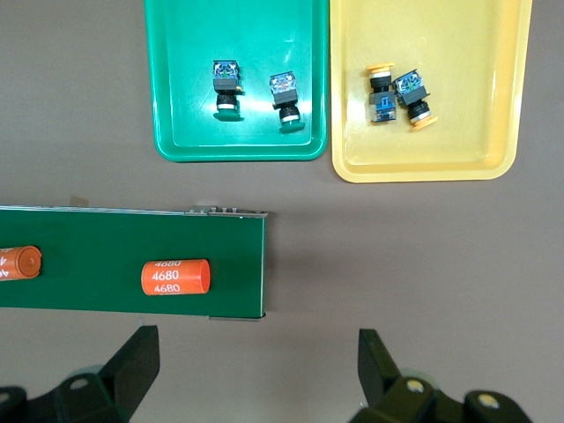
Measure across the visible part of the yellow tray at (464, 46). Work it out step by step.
Real span: about 26.8 cm
Opposite edges: (331, 91), (522, 91)
Span in the image = 522 - 331 = 191 px
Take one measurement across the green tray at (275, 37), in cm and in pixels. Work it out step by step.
Real span: about 25.2 cm
Opposite edges: (151, 80), (328, 80)
Span in the image = 328 - 151 = 177 px
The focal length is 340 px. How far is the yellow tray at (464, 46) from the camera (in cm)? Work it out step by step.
Distance from the camera = focal length * real span / span in the image = 340 * 26.8 / 191 = 47.7 cm
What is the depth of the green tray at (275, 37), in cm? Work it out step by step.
Distance from the camera = focal length * real span / span in the image = 340 * 25.2 / 177 = 48.4 cm
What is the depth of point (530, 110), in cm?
50.1
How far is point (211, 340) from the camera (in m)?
0.583
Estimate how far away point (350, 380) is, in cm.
59.2
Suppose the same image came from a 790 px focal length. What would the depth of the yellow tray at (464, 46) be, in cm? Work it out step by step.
Distance from the camera = focal length * real span / span in the image = 790 * 26.8 / 191 = 110.8 cm
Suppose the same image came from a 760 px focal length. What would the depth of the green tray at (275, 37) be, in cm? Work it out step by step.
Distance from the camera = focal length * real span / span in the image = 760 * 25.2 / 177 = 108.2 cm
